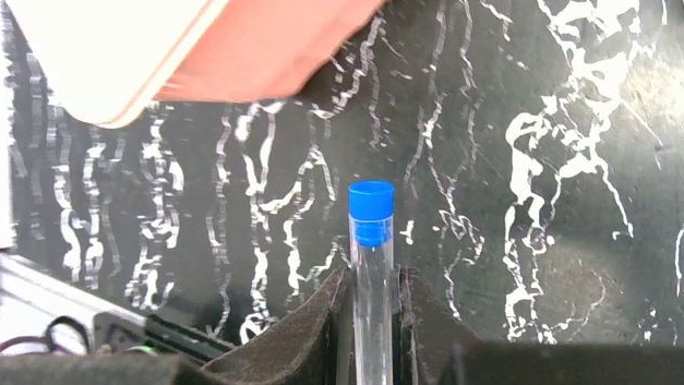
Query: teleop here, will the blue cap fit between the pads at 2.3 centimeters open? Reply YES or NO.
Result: YES
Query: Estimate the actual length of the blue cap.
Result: 1.9 centimeters
